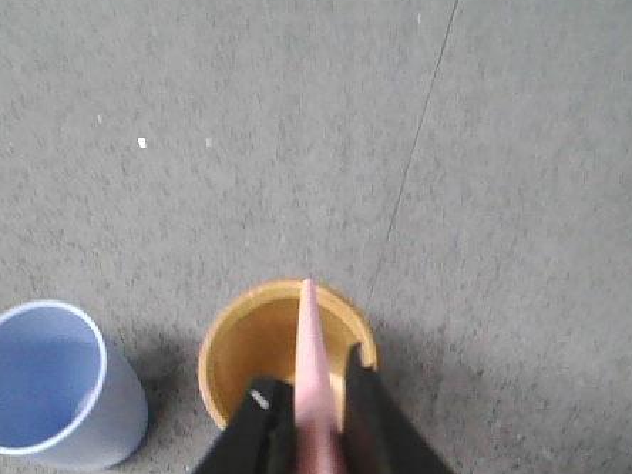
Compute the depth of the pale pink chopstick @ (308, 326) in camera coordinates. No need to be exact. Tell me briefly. Its depth is about 14 centimetres.
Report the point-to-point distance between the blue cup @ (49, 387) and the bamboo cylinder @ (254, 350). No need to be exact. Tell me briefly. Estimated: 14 centimetres.
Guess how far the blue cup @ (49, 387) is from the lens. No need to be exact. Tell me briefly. It's roughly 42 centimetres from the lens.
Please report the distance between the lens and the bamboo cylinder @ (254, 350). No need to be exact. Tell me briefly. Roughly 37 centimetres.
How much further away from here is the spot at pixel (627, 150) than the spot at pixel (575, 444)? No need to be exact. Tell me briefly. Estimated 9 centimetres.
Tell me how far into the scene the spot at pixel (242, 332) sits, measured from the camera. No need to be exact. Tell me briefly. I'd say 34 centimetres.
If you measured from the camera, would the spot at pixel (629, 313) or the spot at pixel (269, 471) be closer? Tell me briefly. The closer one is the spot at pixel (269, 471).
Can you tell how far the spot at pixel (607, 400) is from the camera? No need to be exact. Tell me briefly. It's about 42 centimetres away.
